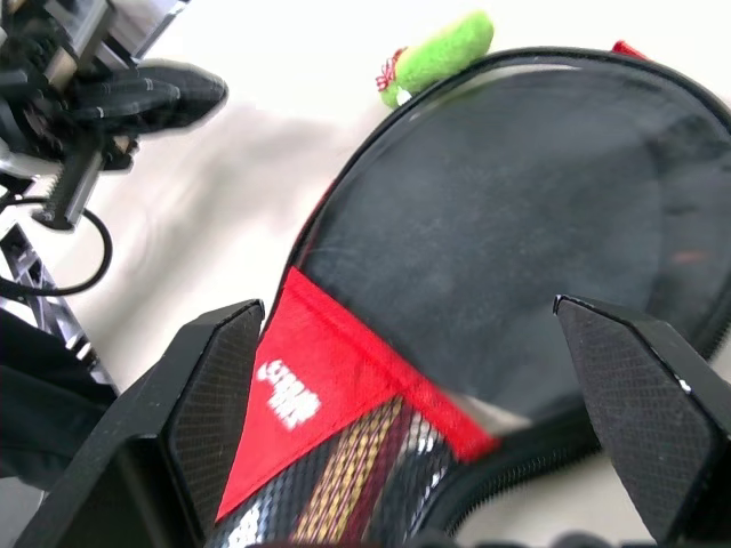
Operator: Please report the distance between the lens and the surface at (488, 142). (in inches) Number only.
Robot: 8.3
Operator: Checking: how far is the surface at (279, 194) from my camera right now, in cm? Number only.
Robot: 28.3
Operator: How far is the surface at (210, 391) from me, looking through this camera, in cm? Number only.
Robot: 7.3
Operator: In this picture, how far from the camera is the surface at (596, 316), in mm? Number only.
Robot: 89
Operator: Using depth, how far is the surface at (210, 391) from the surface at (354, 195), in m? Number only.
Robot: 0.175
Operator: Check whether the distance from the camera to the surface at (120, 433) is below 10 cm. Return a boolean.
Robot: True
